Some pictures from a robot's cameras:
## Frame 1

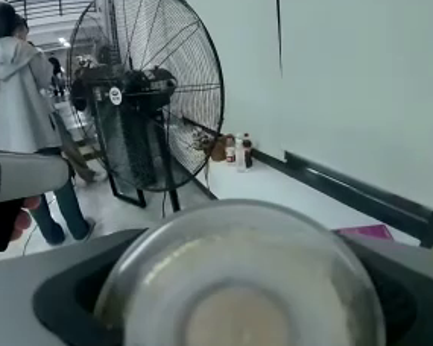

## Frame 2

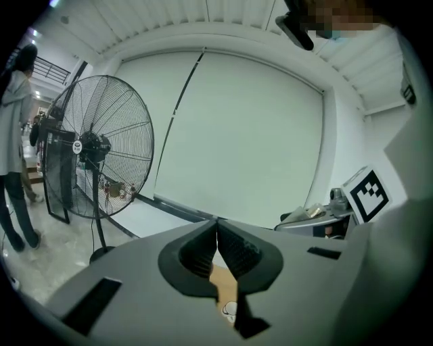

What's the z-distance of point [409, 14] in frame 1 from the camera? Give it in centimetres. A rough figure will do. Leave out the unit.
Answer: 44
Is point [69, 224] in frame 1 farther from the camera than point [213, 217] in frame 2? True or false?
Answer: True.
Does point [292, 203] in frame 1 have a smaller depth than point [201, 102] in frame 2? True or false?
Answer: False.
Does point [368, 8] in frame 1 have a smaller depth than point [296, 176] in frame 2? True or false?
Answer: True.
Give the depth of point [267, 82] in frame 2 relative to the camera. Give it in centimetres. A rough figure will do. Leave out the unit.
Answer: 86
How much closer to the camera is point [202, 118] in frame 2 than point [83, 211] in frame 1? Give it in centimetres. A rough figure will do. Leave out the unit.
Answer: 96
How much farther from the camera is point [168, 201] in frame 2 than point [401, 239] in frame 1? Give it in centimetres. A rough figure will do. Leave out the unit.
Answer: 39
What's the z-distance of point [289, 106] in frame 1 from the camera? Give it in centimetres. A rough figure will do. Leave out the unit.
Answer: 106
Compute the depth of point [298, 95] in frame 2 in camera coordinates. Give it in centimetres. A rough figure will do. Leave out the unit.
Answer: 85
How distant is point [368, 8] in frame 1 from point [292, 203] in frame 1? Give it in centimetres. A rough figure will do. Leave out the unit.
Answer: 96
